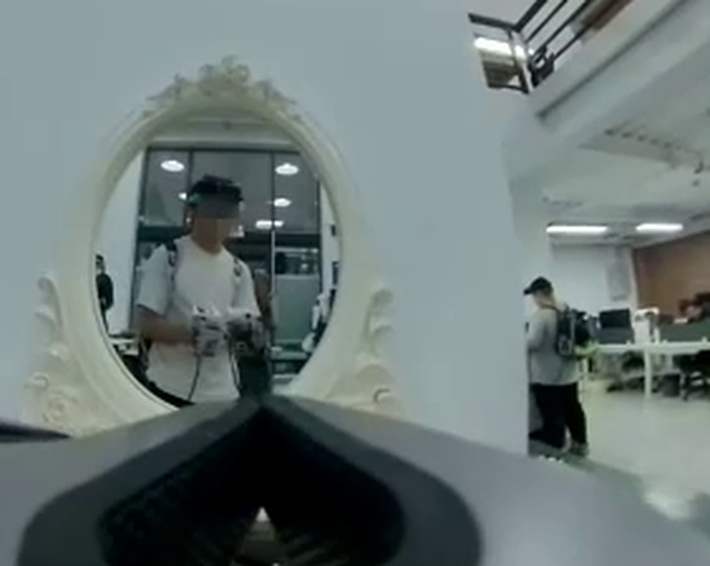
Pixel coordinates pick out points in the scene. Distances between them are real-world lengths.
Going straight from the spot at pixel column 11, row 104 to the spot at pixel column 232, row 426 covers 33 in.
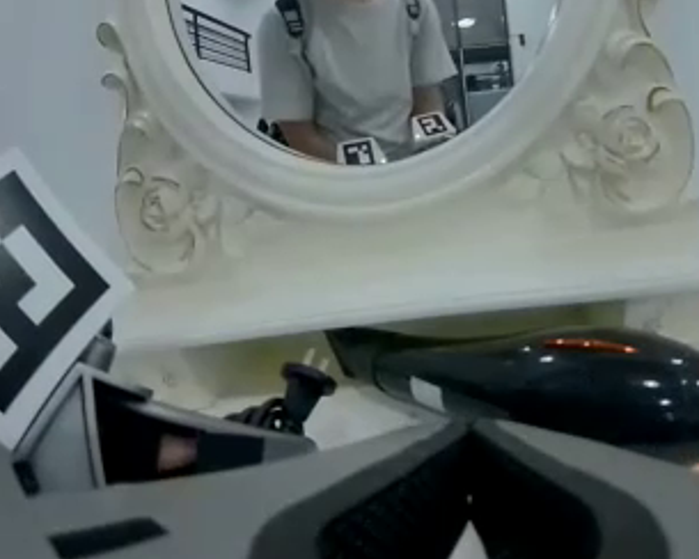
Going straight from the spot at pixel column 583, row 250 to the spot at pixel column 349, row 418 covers 10 in.
